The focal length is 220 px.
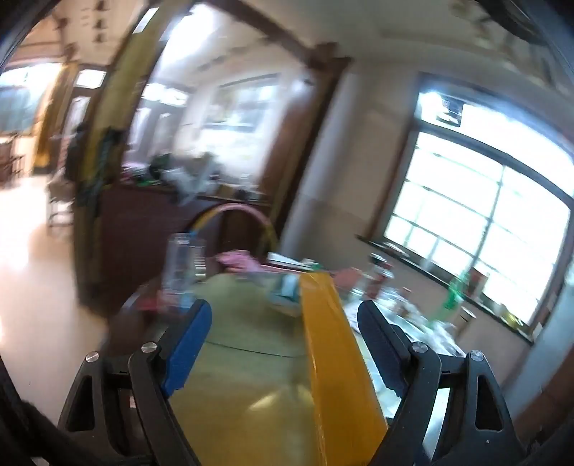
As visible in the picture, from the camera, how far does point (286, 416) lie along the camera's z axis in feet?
0.924

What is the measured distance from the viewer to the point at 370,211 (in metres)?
1.732

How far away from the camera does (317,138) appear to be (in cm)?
175.1

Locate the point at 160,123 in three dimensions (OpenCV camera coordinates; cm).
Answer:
(-76.4, -73.8, 106.9)

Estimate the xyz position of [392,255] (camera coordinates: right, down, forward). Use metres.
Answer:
(0.846, 0.101, 1.588)

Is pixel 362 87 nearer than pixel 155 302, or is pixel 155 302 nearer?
pixel 155 302

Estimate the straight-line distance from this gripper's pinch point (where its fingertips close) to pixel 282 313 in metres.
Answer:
0.455

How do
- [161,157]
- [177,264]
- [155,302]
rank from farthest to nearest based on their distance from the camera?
[161,157]
[177,264]
[155,302]

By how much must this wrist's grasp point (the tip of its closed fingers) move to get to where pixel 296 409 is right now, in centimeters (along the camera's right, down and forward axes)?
(2.1, 25.2, 17.0)

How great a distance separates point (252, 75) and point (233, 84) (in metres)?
0.191

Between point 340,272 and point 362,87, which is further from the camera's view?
point 362,87

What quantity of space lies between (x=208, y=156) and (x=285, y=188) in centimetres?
81.7

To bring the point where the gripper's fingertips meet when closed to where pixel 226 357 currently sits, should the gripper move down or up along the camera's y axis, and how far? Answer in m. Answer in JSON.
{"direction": "down", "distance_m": 0.179}

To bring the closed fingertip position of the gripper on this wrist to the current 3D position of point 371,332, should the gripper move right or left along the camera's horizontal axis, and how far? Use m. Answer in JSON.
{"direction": "right", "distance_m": 0.041}

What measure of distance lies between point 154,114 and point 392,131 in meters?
1.815

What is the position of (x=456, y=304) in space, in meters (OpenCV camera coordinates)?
(0.739, 0.264, 0.708)

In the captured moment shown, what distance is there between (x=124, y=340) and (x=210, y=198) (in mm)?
1158

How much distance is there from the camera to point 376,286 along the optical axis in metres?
0.904

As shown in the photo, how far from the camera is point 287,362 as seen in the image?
16.21 inches

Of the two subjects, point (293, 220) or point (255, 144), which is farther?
point (293, 220)

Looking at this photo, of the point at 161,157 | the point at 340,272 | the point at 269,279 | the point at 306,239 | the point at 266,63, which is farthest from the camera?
the point at 306,239

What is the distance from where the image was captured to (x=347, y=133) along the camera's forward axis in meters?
1.807

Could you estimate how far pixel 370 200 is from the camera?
1.726m

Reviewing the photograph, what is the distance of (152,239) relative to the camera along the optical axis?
114.7 centimetres

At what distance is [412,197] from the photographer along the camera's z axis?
63.48 inches

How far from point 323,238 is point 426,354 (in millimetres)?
1957

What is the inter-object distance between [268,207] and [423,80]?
1878mm
